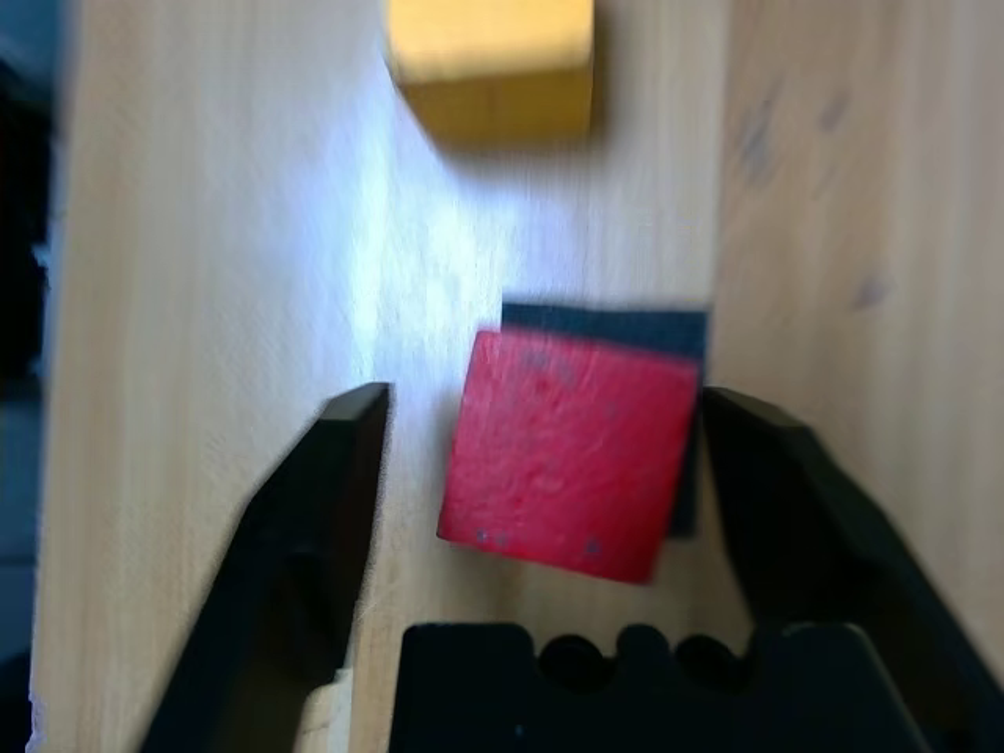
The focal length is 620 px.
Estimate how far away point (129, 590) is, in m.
0.17
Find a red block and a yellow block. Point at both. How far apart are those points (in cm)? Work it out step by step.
Red block: pixel (570, 440), depth ≈ 12.2 cm
Yellow block: pixel (490, 71), depth ≈ 13.0 cm
Gap across the image ≈ 7.8 cm
Depth gap = 13.0 - 12.2 = 0.8 cm
Straight-line distance = √(gap across the image² + depth gap²) = √(7.8² + 0.8²) = 7.8 cm
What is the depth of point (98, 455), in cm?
17.7
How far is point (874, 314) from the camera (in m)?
0.15
